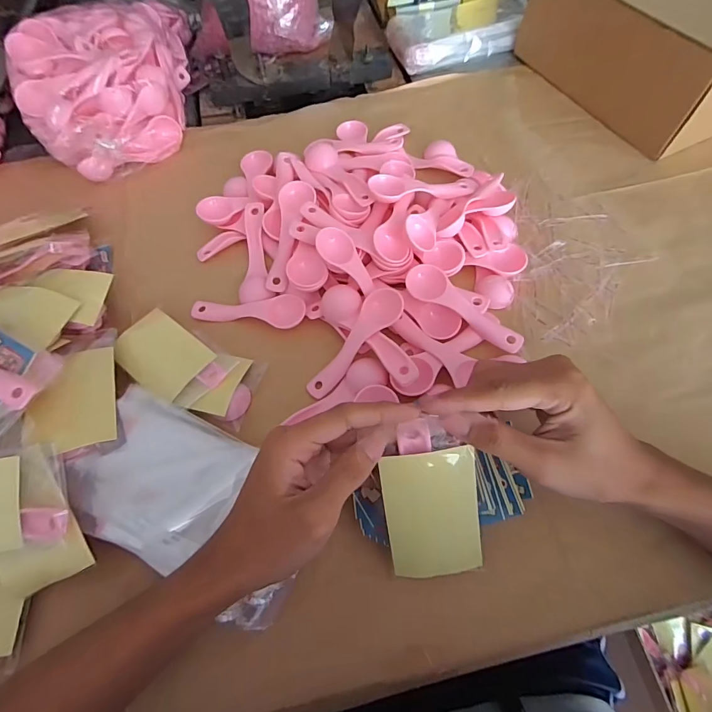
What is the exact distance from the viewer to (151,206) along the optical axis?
434 millimetres

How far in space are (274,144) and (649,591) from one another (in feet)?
1.80

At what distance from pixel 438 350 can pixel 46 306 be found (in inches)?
13.05

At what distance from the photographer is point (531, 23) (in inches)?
18.66

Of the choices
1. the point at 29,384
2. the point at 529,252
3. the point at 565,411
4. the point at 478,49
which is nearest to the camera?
the point at 565,411

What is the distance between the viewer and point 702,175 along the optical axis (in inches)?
15.88

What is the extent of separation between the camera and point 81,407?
29.1 cm

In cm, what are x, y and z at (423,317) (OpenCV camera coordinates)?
(6.0, -3.4, 34.0)

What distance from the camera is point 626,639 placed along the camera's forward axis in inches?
21.63

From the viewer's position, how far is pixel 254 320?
1.188 ft

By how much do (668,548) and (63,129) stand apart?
0.63 meters

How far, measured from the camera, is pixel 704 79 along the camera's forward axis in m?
0.35

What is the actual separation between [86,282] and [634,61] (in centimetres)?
58.4

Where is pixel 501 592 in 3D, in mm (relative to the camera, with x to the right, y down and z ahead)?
(100, 162, 262)

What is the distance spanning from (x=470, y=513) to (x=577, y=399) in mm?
99

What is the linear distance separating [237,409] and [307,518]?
5.79 inches

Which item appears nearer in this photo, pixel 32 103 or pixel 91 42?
pixel 32 103

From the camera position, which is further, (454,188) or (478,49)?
(478,49)

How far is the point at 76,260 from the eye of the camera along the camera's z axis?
1.201ft

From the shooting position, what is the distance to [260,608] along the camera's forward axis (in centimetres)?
25.0

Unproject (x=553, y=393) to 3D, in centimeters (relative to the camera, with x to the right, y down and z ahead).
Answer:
(10.9, 2.1, 21.0)

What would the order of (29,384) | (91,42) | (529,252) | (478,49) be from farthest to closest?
(478,49) > (91,42) > (529,252) > (29,384)

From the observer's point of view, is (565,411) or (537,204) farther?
(537,204)
